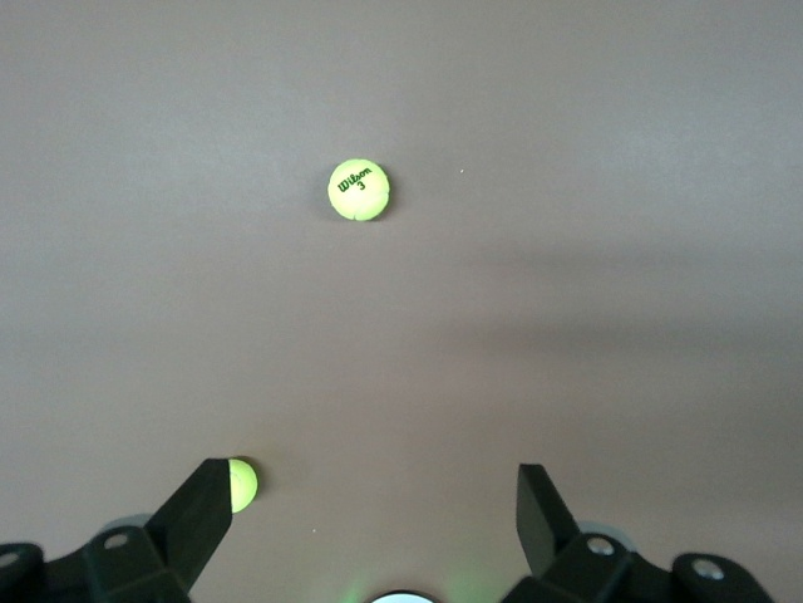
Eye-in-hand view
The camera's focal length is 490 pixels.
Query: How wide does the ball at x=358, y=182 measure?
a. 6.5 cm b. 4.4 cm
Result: a
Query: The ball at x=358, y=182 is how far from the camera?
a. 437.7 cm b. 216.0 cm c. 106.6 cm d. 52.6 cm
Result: d
